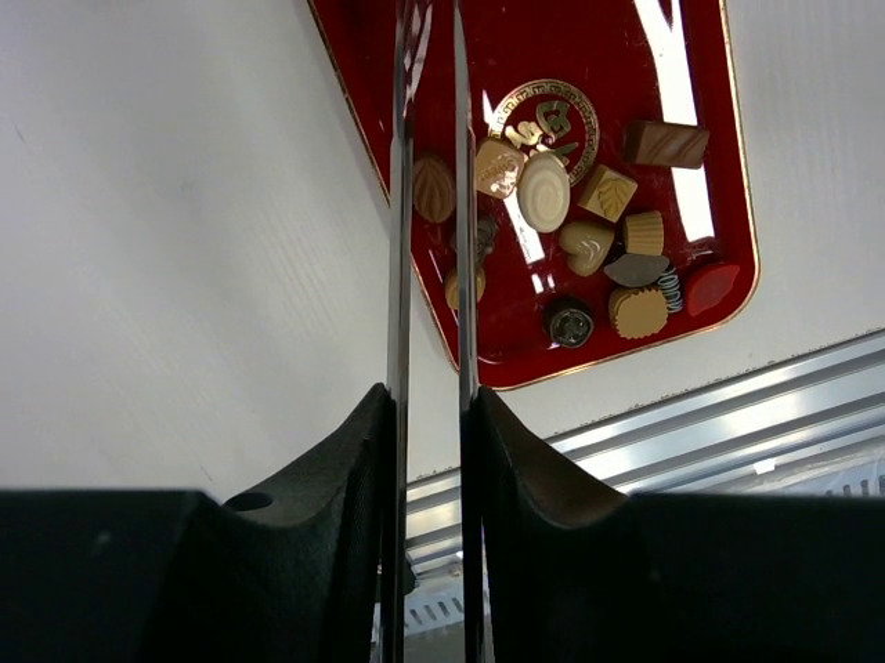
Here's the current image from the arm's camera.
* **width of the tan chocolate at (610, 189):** 0.022 meters
